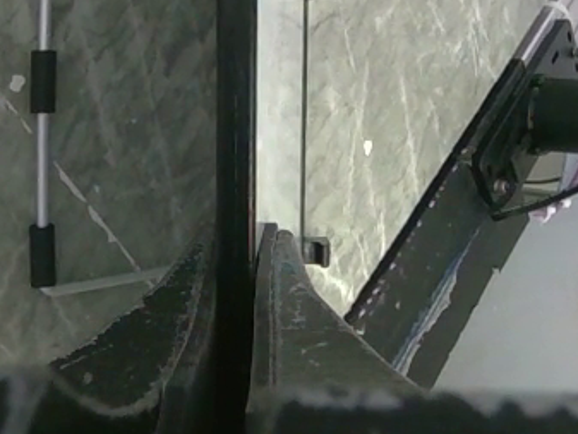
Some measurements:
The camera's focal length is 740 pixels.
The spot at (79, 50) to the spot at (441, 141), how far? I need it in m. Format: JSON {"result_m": 0.308}
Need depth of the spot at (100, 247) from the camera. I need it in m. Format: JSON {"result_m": 0.343}
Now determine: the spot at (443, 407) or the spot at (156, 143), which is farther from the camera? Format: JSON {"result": "spot at (156, 143)"}
